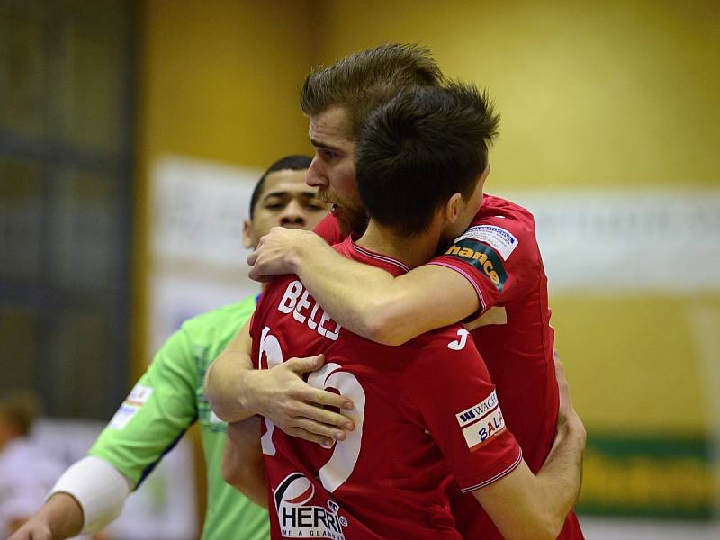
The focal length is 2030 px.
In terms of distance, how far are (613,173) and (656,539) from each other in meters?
3.04

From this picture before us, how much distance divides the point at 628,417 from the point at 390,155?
1293 cm

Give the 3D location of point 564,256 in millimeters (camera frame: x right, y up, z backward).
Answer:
(1664, 106, -16531)

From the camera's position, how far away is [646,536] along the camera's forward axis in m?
15.6

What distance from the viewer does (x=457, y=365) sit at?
10.5 ft

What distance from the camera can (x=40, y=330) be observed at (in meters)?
16.8

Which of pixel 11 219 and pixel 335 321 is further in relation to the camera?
pixel 11 219

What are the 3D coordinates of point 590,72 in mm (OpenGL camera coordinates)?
(1908, 1633, -16812)

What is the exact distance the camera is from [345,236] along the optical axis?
162 inches

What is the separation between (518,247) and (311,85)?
2.33 feet

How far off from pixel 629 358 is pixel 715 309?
78 centimetres

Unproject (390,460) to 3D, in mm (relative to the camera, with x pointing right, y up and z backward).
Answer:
(49, -311, -3324)

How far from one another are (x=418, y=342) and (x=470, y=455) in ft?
0.65

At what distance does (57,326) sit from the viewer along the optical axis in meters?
17.0

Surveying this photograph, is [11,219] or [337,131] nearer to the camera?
[337,131]

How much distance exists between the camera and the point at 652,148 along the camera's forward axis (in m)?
16.5

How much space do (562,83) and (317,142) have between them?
1318cm

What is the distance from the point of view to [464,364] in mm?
3203

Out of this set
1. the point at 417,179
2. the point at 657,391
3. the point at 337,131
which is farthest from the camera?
the point at 657,391

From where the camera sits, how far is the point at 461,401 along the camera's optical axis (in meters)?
3.19

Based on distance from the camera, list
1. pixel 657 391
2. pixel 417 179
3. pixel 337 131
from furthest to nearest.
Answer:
1. pixel 657 391
2. pixel 337 131
3. pixel 417 179

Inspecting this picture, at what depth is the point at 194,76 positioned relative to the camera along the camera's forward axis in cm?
1792

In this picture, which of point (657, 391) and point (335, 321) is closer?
point (335, 321)
